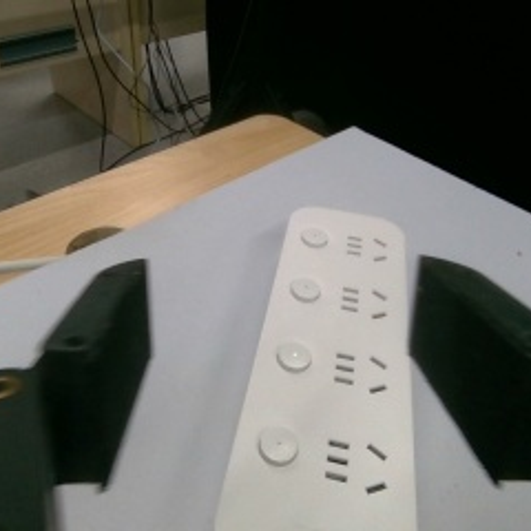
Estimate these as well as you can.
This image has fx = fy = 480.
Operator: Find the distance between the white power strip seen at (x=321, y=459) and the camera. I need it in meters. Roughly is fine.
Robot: 0.17 m or so.
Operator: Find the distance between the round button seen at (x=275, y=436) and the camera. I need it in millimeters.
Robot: Estimated at 179 mm.
